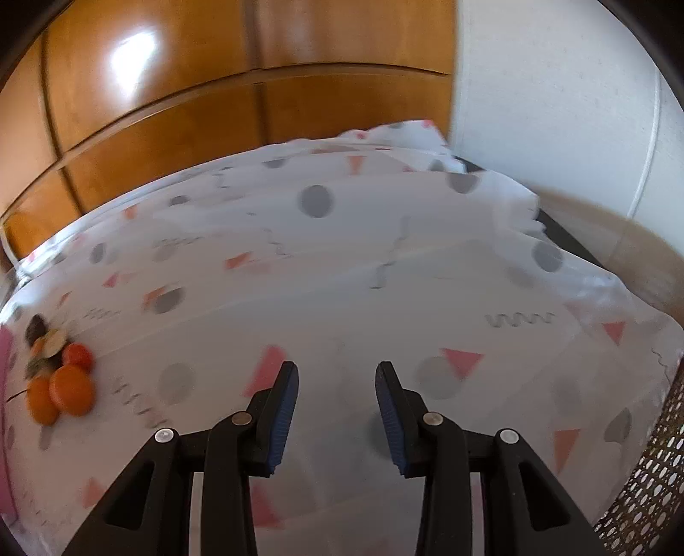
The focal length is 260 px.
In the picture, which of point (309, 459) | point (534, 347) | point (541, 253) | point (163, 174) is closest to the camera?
point (309, 459)

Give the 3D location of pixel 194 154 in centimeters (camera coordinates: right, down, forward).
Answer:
(-23.6, -24.0, 34.5)

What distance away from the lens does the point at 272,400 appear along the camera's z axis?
0.088m

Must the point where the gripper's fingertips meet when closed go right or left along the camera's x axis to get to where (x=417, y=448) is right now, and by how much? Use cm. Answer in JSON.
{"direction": "right", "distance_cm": 2.3}

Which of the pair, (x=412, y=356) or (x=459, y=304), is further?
(x=459, y=304)

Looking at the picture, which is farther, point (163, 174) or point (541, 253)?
point (163, 174)

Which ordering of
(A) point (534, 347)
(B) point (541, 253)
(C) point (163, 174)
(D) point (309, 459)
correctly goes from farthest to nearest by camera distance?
(C) point (163, 174)
(B) point (541, 253)
(A) point (534, 347)
(D) point (309, 459)

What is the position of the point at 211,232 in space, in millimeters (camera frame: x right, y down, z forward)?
(-135, -72, 258)

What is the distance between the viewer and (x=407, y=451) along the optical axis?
66 mm

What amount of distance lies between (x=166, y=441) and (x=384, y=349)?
128 mm

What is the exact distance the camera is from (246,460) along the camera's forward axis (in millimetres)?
62

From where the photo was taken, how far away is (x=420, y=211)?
21.7 cm

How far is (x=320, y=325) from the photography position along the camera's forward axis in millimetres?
172

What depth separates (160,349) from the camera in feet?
0.526

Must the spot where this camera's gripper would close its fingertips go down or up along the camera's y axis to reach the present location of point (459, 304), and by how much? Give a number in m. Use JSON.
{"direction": "up", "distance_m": 0.032}

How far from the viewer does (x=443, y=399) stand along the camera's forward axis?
132mm

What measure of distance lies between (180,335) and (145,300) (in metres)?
0.069

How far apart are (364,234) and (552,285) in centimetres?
18.5

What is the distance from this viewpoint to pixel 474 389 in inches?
5.26

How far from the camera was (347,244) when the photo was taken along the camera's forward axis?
0.735ft

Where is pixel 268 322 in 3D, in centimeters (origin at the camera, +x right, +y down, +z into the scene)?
(-4.6, 1.6, 17.5)

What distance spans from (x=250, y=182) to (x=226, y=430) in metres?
0.290

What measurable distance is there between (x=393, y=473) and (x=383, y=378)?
0.176 ft

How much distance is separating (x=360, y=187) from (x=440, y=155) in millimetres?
212

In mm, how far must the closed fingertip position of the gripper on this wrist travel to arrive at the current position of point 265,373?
49

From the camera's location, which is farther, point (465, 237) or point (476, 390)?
point (465, 237)

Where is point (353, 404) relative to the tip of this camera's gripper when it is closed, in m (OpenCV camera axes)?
(0.008, 0.021, 0.005)
